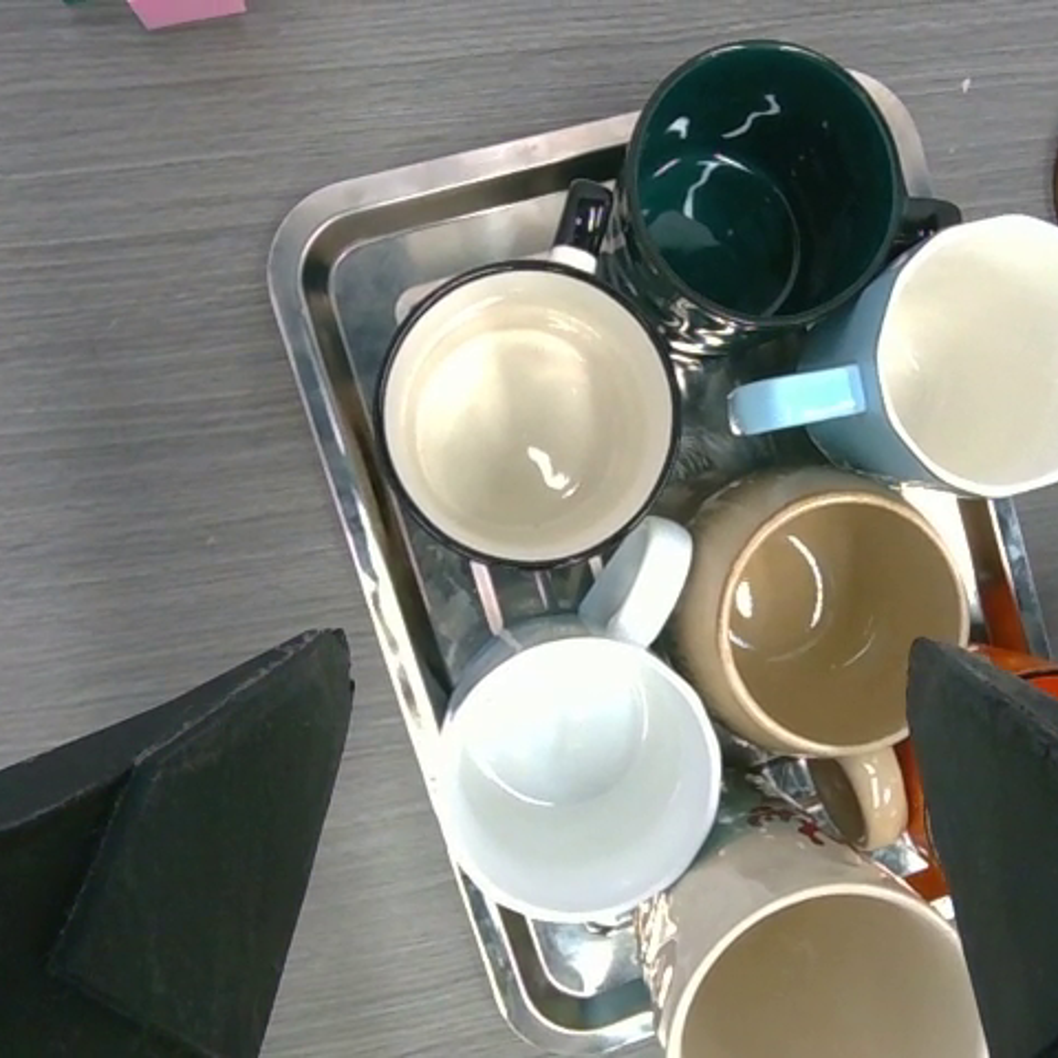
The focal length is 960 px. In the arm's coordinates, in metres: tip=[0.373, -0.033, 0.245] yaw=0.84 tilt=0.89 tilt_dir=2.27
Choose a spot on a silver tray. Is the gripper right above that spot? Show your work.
Silver tray: pixel (404, 225)
Spot straight below the gripper: (536, 581)
Offset right in the picture ≈ -0.051 m
Offset up in the picture ≈ 0.134 m
Picture right, in the arm's axes = (cos(yaw), sin(yaw)) = (cos(0.84), sin(0.84)) = (0.667, 0.745)
Picture up, in the arm's axes = (-sin(yaw), cos(yaw)) = (-0.745, 0.667)
Move = offset right × picture right + offset up × picture up = -0.051 × (0.667, 0.745) + 0.134 × (-0.745, 0.667) = (-0.134, 0.051) m
Target = tip + move = (0.373, -0.033) + (-0.134, 0.051) = (0.239, 0.018) m
Distance to move = √((-0.134)² + 0.051²) = 0.143 m
Lined up (within 0.02 m)? 0.143 ≥ 0.02, so no
